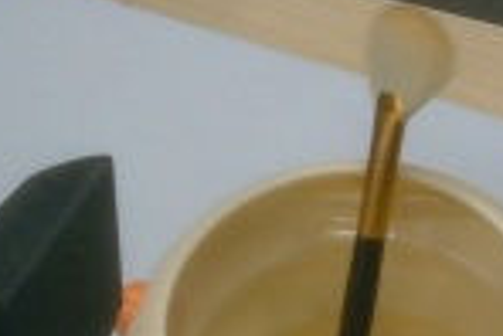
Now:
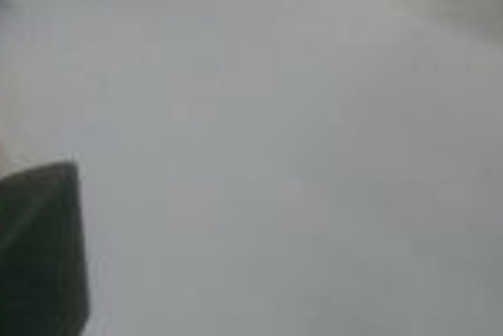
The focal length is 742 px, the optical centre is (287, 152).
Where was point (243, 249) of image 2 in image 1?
out of view
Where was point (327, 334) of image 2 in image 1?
out of view
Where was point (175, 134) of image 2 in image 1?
out of view
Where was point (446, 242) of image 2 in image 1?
out of view
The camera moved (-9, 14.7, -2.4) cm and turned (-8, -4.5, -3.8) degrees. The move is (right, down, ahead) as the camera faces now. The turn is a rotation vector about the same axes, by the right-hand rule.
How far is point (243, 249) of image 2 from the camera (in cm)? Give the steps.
Same point in image 1: out of view, so can't triangulate
Estimated depth ≈ 20.5 cm
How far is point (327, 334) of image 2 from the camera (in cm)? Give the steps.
Same point in image 1: out of view, so can't triangulate
Estimated depth ≈ 18.5 cm
